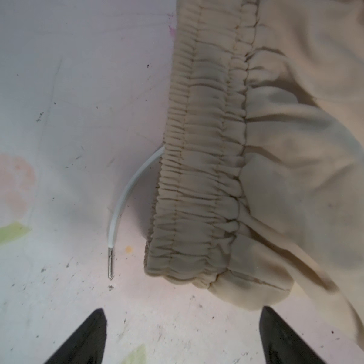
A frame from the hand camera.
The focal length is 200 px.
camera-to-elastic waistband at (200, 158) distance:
13.3cm.
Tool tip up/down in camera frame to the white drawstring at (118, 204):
Up.
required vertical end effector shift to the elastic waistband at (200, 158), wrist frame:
Up 4.9cm.
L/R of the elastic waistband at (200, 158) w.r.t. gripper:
Right.
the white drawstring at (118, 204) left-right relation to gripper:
Left.
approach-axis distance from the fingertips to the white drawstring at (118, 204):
5.9cm.
